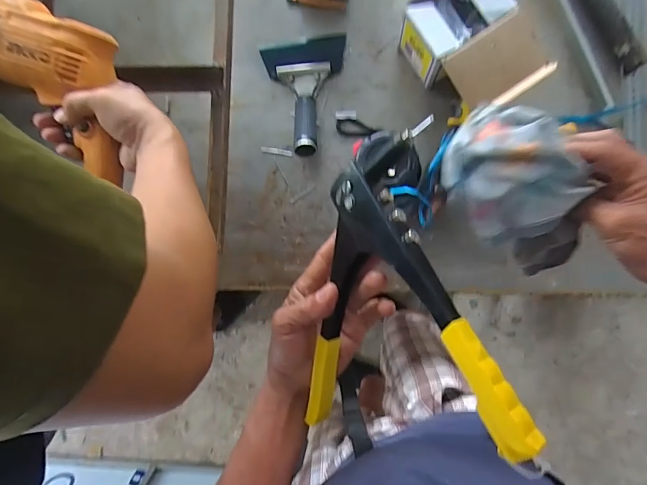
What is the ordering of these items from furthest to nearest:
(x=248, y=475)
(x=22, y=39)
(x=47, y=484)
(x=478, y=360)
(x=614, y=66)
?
(x=47, y=484) → (x=614, y=66) → (x=22, y=39) → (x=248, y=475) → (x=478, y=360)

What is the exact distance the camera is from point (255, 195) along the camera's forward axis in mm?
573

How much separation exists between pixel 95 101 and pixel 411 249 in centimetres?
33.9

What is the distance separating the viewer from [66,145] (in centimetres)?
44.8

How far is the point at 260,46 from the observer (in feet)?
1.93

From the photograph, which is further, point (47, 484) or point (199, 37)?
point (47, 484)

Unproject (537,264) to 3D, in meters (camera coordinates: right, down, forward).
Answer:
(0.200, 0.021, 0.387)

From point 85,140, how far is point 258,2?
31.6 centimetres

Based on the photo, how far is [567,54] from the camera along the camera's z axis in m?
0.55

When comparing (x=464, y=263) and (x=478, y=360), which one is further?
(x=464, y=263)

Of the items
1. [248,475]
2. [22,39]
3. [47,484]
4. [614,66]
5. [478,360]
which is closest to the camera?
[478,360]

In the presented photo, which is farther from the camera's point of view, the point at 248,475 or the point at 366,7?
the point at 366,7

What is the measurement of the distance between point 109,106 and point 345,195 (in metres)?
0.26

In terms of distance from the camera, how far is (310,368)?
0.38 metres

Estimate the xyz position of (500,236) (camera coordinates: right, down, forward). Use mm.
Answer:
(155, -5, 364)

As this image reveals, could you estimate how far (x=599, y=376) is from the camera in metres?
1.27

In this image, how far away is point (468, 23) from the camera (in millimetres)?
505

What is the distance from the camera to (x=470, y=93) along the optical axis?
493 mm

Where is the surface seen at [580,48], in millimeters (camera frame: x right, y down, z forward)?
(339, -256, 547)

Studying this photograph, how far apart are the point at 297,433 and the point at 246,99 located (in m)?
0.44

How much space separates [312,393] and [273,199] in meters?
0.28

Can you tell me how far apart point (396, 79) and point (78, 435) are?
1.41 metres

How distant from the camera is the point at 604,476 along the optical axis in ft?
4.07
